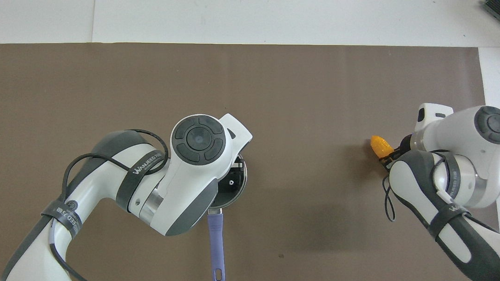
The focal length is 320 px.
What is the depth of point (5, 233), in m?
0.847
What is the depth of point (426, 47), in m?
0.934
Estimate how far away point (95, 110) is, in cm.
89.4
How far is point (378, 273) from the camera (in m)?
0.848
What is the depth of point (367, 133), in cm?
89.5
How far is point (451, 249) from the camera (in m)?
0.475
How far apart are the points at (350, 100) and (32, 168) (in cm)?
90.5
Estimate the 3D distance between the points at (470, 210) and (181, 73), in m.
0.889
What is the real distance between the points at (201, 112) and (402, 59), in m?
0.607
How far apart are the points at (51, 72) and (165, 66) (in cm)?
32.8
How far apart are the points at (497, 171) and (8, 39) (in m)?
1.221
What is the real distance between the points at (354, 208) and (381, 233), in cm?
9.7
